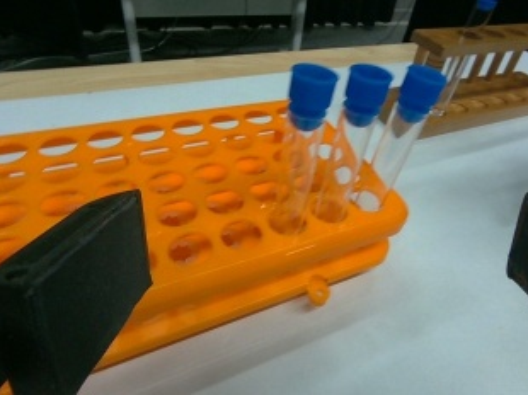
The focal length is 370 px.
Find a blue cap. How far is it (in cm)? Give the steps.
Position in the image: (314, 79)
Edge pixels: (308, 130), (315, 64)
Size in the image = sqrt((315 - 308)**2 + (130 - 64)**2) = 66 px
Physical size ~ 2.3 cm
Depth = focal length * physical size / size in the image = 370 * 2.3 / 66 = 12.9 cm
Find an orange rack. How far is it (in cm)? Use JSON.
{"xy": [196, 157], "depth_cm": 19.9}
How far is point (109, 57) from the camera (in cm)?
173.6
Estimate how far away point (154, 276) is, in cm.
14.1
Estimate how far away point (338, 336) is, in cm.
18.4
